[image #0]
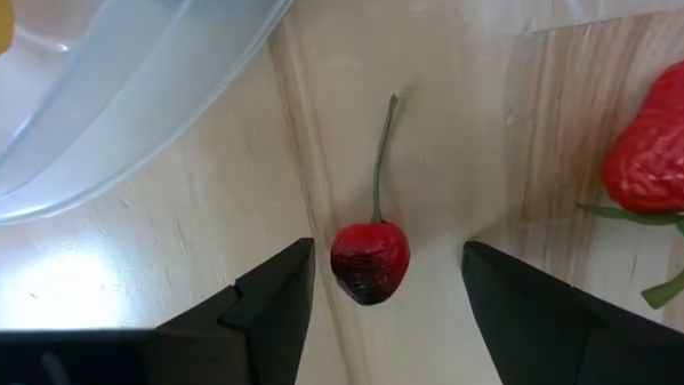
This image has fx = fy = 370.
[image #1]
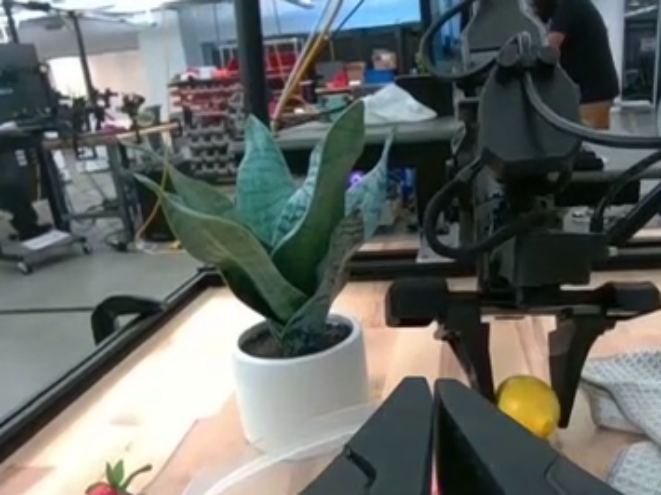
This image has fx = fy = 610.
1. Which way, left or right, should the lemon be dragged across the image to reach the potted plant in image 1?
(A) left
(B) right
A
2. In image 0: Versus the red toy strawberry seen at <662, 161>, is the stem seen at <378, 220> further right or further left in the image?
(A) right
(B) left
B
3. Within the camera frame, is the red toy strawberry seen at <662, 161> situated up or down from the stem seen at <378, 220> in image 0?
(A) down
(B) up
B
